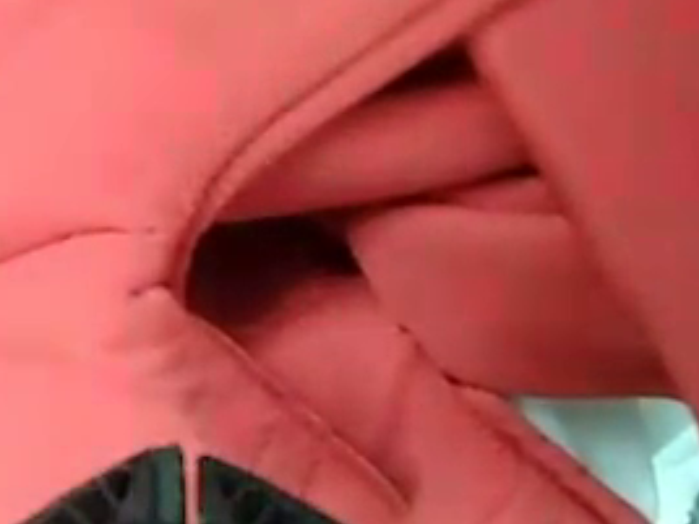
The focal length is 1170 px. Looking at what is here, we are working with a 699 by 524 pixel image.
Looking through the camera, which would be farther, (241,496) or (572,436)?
(572,436)

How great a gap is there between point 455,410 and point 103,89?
5.3 centimetres

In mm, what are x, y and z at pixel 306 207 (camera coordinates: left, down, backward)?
(5, -6, -129)

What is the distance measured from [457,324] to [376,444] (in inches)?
0.67

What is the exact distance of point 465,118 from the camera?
0.396 ft

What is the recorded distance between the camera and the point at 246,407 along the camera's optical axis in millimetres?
128

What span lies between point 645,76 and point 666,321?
23 millimetres

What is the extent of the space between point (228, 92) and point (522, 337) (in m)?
0.041

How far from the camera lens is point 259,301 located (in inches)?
5.45

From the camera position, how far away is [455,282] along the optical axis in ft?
0.416

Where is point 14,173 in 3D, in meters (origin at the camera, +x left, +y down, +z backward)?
(0.037, -0.010, -0.128)

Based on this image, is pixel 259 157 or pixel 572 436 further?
pixel 572 436

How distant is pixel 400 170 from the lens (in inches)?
4.87

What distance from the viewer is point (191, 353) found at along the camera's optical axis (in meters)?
0.126

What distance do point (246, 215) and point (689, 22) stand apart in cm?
4.9

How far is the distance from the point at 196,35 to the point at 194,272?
3.0 centimetres

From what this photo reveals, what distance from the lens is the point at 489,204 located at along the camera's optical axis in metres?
0.124

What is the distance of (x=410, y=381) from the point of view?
0.133 m

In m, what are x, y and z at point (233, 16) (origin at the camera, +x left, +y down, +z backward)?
(0.012, -0.025, -0.122)

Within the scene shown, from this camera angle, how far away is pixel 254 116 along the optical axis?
121 millimetres
